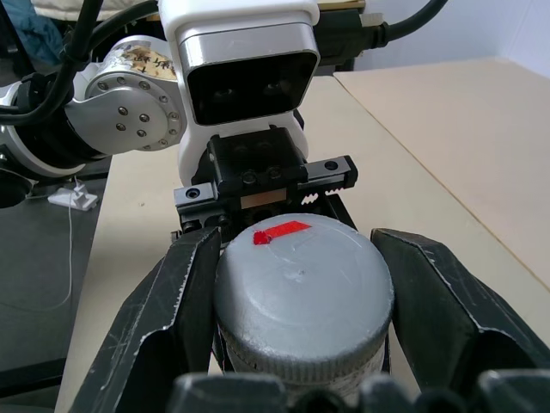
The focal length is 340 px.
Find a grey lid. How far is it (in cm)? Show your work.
Pixel: (304, 300)
Endpoints: (215, 298), (393, 298)
Span in the image = 393 − 215 = 178 px
Real span ≈ 4.3 cm
Distance = focal length × real span / span in the image = 340 × 4.3 / 178 = 8.2 cm
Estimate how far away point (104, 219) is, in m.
0.352
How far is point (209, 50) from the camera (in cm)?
9.4
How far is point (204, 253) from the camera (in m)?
0.080
